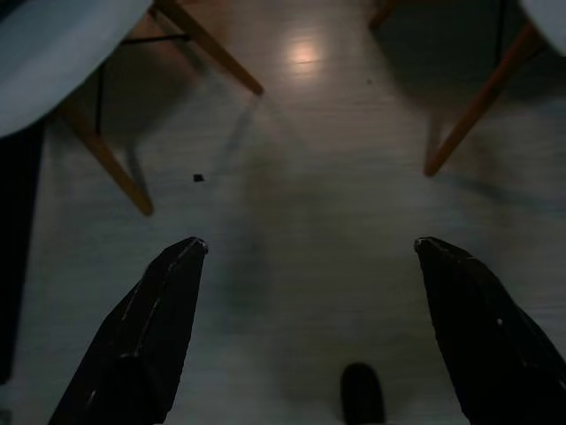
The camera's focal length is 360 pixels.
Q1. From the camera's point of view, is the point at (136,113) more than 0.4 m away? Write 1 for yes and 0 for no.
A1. 1

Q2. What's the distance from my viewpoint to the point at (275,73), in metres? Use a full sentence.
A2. The estimated depth of the point at (275,73) from the camera is 0.835 m.

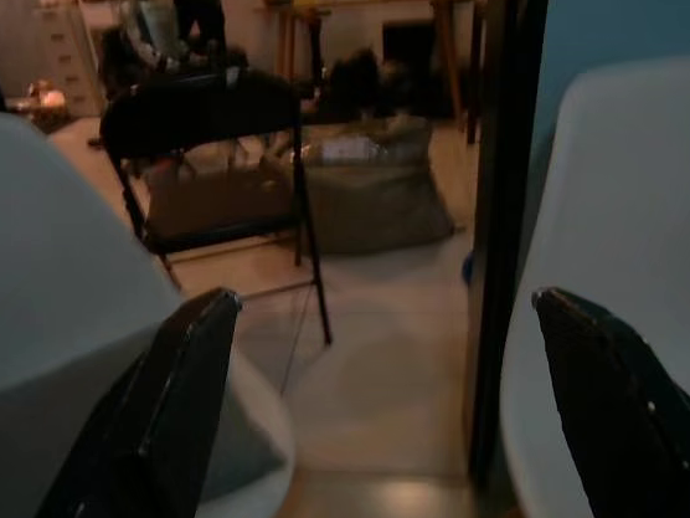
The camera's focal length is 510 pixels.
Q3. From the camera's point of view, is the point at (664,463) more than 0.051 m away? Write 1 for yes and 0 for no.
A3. 1

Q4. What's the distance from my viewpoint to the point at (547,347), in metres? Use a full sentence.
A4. The estimated depth of the point at (547,347) from the camera is 0.106 m.

